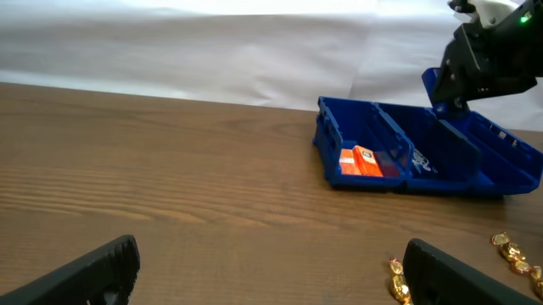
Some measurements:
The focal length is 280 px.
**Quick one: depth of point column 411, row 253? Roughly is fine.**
9 cm

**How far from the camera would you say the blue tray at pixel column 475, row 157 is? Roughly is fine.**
37 cm

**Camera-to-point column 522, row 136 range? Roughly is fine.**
62 cm

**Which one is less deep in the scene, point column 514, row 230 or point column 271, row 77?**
Point column 514, row 230

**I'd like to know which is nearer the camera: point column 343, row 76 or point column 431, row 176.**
Point column 431, row 176

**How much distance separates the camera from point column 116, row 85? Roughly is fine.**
58 cm

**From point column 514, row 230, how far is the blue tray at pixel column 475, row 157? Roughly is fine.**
11 cm

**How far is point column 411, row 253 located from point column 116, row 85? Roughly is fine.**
64 cm

